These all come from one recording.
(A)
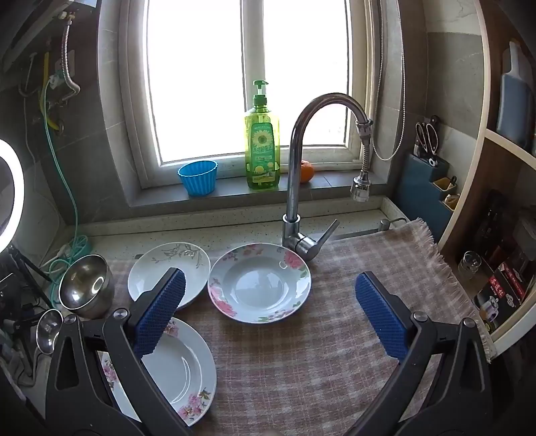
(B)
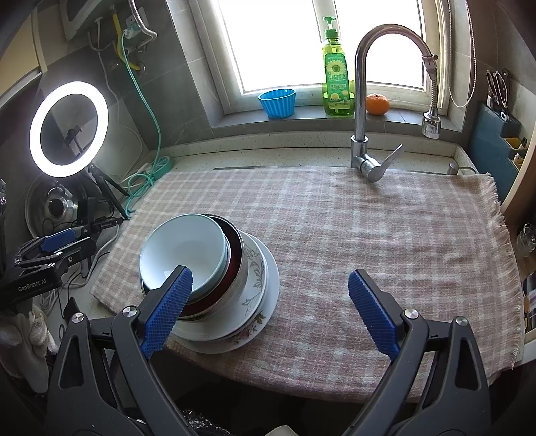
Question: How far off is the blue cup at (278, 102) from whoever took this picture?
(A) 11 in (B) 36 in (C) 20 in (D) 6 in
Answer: (C) 20 in

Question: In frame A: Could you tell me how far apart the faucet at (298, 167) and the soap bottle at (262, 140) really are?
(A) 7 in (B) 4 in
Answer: (A) 7 in

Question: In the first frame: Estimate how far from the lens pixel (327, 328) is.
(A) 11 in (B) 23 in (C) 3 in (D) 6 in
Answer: (A) 11 in

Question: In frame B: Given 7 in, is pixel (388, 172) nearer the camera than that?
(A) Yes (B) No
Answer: (B) No

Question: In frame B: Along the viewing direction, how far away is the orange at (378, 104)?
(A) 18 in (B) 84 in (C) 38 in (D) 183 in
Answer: (A) 18 in

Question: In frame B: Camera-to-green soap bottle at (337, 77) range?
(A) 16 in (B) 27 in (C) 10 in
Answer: (A) 16 in

